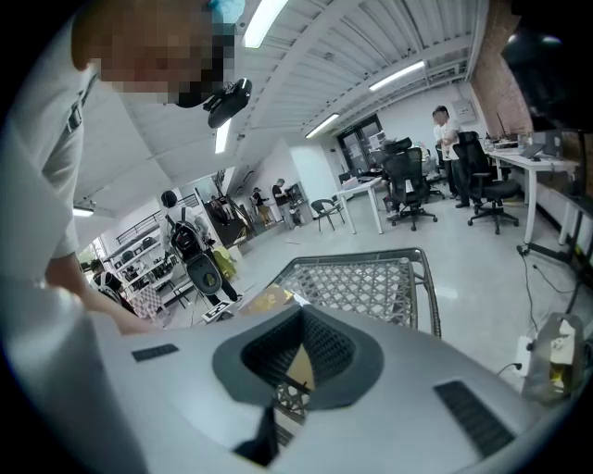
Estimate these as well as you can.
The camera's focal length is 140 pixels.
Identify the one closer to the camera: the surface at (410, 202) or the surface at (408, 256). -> the surface at (408, 256)
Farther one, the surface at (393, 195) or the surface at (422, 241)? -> the surface at (393, 195)
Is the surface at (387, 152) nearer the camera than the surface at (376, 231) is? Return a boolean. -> true
